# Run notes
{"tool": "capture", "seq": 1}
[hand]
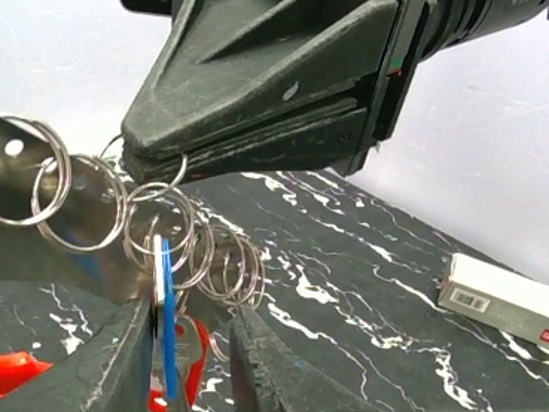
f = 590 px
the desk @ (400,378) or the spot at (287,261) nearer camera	The desk @ (400,378)
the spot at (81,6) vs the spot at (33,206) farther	The spot at (81,6)
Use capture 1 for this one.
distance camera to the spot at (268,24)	17.1 centimeters
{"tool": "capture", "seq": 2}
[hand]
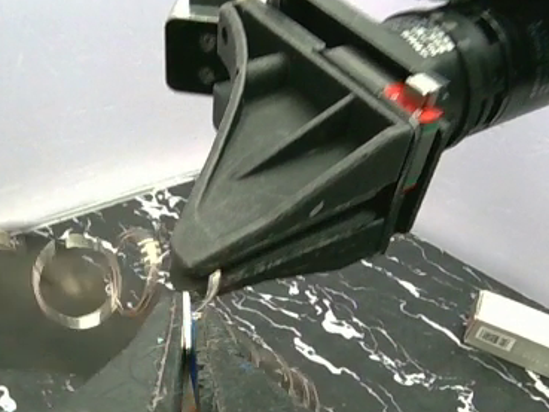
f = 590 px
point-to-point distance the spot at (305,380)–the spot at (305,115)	13.1 centimeters
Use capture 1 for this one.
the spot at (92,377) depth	9.1 centimeters
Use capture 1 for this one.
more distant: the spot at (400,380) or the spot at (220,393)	The spot at (400,380)
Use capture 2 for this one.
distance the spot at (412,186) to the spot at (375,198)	1.5 centimeters
